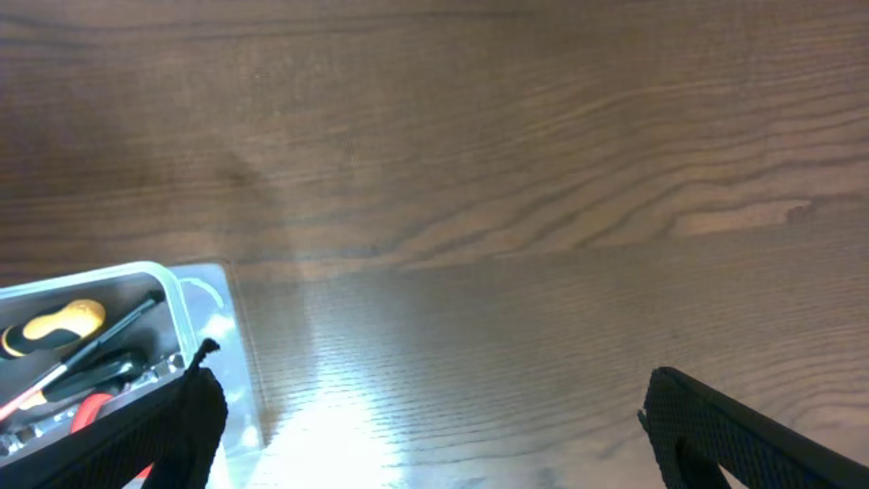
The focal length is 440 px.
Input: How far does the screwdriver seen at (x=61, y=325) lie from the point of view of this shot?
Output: roughly 31.5 centimetres
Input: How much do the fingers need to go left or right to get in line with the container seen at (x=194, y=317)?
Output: left by 19.0 centimetres
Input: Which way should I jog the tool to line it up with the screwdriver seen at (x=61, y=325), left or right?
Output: left
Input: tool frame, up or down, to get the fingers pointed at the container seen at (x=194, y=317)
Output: down
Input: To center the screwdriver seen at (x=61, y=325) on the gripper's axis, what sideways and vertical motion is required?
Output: left by 26.7 centimetres and down by 11.4 centimetres
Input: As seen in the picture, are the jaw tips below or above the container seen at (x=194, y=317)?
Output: below
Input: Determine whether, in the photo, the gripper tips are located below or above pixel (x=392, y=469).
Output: above
